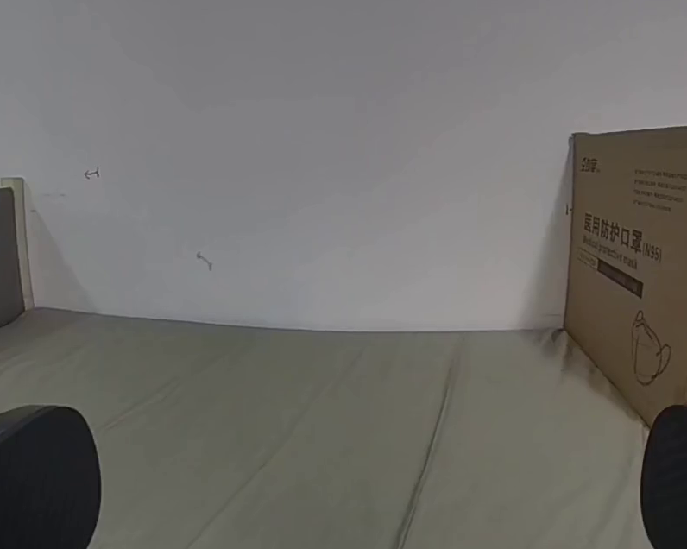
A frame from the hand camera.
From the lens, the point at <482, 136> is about 110.7 centimetres away.
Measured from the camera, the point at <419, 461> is 68.4 centimetres away.
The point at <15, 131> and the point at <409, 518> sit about 141.9 centimetres from each other.
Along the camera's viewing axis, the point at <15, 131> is 120.8 centimetres out.
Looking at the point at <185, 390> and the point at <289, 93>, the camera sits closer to the point at <185, 390>.
